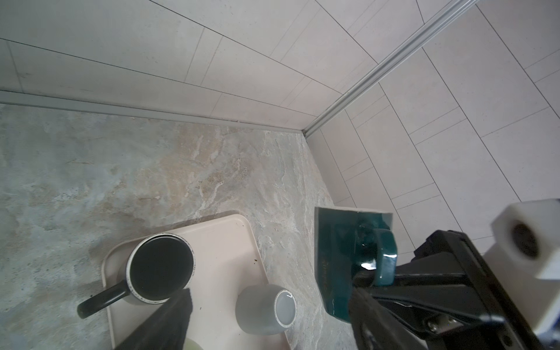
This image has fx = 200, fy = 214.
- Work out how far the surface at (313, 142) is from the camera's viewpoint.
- ~874 mm.
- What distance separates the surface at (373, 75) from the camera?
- ~670 mm.
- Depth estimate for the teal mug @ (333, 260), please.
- ~207 mm.
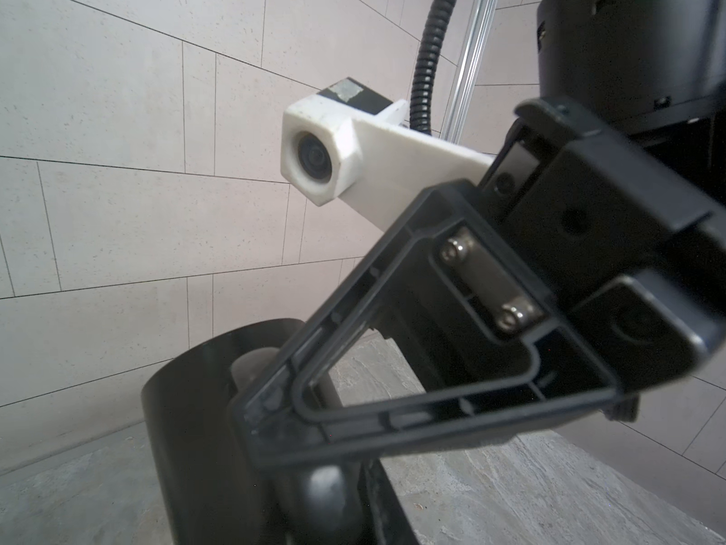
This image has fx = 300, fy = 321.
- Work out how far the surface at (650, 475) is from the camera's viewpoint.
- ~564 mm.
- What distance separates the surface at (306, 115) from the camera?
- ~121 mm.
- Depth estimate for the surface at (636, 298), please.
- ~67 mm.
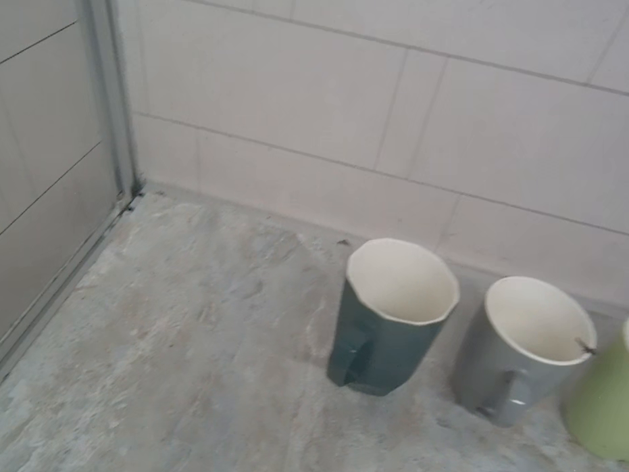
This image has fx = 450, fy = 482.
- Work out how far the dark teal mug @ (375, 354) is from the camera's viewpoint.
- ~345 mm.
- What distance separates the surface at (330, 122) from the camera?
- ~513 mm.
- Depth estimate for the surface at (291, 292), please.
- ~472 mm.
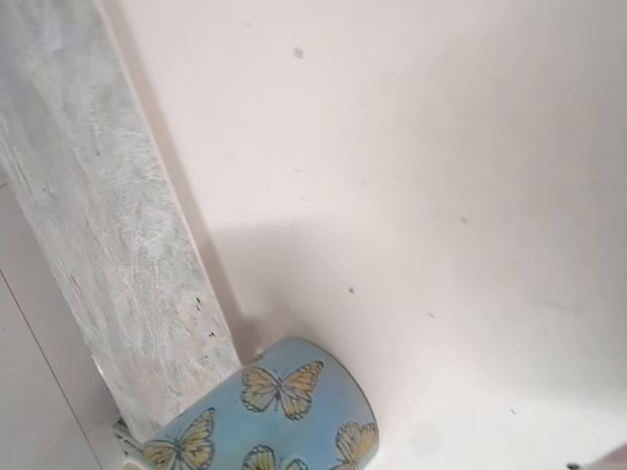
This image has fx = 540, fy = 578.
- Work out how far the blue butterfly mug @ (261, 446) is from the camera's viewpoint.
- ~246 mm.
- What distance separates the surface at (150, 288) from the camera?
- ~442 mm.
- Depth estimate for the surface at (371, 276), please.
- ~244 mm.
